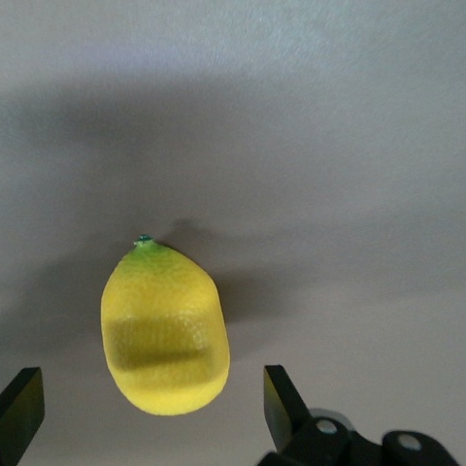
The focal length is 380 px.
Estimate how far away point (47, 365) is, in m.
0.241
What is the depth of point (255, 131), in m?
0.178
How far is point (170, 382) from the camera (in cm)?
16.7
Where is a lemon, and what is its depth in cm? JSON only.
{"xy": [162, 320], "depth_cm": 16.5}
